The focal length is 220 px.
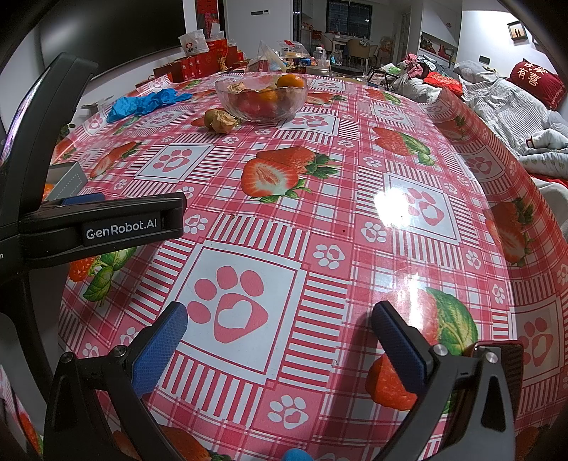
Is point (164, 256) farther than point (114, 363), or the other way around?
point (164, 256)

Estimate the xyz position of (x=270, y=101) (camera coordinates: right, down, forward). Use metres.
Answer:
(-0.010, -0.174, 0.230)

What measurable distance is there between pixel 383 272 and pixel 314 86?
0.43 meters

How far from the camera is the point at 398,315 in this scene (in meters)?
0.09

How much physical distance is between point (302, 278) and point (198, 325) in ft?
0.21

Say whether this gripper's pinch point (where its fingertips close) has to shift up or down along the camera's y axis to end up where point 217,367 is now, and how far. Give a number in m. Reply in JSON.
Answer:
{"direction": "down", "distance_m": 0.027}

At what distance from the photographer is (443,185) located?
7.11 inches

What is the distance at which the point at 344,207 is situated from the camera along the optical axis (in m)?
0.16

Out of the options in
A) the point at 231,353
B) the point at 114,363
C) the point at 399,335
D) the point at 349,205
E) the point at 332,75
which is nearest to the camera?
the point at 114,363

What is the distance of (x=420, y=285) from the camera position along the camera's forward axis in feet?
0.39

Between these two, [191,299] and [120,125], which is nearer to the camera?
[191,299]

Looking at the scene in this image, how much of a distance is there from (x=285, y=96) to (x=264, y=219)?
0.603 ft

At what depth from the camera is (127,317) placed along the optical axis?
0.356 ft

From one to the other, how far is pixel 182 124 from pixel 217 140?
0.10 metres

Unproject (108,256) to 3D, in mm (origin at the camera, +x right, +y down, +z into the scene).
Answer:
(-135, 11, 135)

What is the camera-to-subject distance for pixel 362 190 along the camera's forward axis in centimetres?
17.0

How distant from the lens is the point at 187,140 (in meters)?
0.23

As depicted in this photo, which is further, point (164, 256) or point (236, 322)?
point (164, 256)

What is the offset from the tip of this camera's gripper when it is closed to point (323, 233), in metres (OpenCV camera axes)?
(0.030, -0.042, 0.016)

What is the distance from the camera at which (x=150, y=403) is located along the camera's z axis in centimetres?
7.9

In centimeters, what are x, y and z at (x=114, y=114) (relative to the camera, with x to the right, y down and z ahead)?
(-38.3, -29.8, 33.3)

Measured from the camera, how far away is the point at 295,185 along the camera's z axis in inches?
6.83

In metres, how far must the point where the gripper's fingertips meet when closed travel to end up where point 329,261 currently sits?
0.04

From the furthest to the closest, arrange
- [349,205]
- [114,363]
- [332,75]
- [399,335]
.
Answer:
[332,75] → [349,205] → [399,335] → [114,363]

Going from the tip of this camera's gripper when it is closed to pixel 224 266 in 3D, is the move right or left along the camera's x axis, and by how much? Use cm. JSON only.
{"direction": "left", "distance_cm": 3.4}

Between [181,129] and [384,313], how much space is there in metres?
0.31

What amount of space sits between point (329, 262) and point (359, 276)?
20 millimetres
